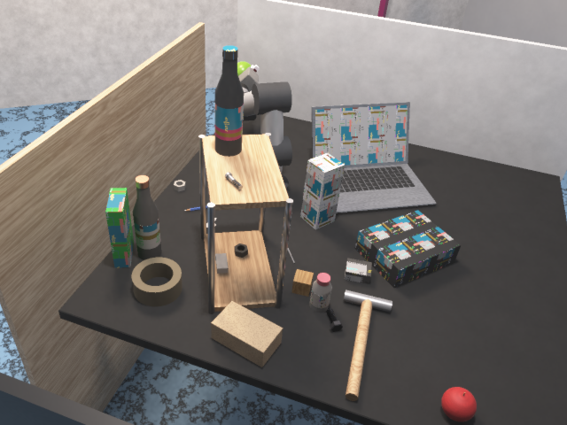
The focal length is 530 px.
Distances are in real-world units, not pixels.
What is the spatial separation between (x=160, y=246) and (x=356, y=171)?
687mm

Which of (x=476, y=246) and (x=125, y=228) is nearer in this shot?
(x=125, y=228)

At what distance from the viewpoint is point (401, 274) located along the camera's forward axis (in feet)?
4.232

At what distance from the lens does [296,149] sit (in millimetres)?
1787

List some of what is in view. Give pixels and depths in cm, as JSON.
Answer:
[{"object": "bolt", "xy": [334, 321], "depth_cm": 118.1}, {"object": "box", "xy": [358, 271], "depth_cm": 130.9}, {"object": "bottle", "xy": [146, 221], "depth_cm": 123.6}]

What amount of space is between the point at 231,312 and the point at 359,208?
1.853ft

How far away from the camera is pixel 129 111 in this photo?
152.4 centimetres

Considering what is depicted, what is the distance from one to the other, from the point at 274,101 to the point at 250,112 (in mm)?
107

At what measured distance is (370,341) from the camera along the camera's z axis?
1.179 meters

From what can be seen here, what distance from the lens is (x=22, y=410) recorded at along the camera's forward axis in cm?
62.8

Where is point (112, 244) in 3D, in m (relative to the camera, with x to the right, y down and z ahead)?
(-0.408, 0.077, 1.237)

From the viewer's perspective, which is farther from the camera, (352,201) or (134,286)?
(352,201)

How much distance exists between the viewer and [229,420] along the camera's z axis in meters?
1.889

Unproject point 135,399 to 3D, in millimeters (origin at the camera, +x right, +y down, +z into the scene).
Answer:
(-546, 689, 1916)

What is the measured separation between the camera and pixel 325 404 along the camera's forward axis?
3.447ft

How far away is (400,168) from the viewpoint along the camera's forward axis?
1.718 meters

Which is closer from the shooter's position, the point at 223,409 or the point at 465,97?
the point at 465,97

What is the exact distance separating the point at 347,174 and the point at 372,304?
0.540m
